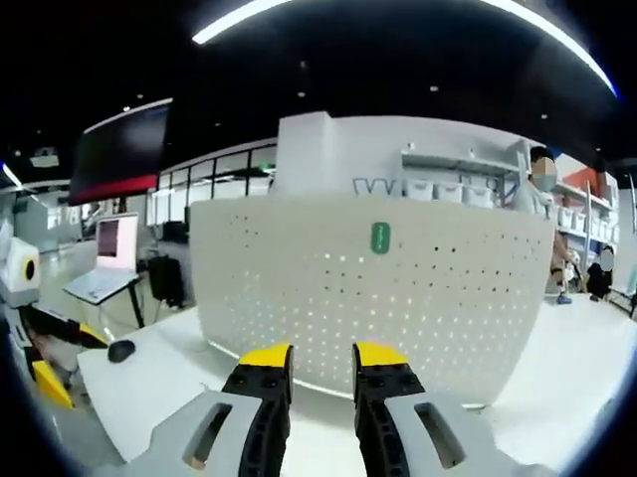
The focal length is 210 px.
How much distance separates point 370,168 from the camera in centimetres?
261.9

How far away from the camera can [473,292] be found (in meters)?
0.239

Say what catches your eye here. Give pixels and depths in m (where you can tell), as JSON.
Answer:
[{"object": "wall screen", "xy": [119, 149]}, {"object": "person", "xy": [542, 204]}, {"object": "board", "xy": [328, 298], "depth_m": 0.320}, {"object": "laptop", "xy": [100, 283]}]

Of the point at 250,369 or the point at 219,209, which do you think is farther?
the point at 219,209

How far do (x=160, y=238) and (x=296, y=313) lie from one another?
3017 millimetres

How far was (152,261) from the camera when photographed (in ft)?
6.796

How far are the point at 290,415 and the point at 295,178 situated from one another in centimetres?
275.4

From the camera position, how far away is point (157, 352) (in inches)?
14.42

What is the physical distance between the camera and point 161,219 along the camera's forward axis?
461.2cm

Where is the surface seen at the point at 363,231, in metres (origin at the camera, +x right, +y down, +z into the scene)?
(0.057, -0.021, 0.288)

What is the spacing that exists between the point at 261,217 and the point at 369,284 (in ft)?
0.682

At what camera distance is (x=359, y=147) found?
2.629m

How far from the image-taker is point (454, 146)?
2.157 m

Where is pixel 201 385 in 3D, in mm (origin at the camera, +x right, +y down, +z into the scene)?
(-250, 288, 313)

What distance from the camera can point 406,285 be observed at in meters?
0.275

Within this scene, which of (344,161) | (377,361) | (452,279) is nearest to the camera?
(377,361)

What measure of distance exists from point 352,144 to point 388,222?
276.7cm

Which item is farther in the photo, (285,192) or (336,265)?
(285,192)
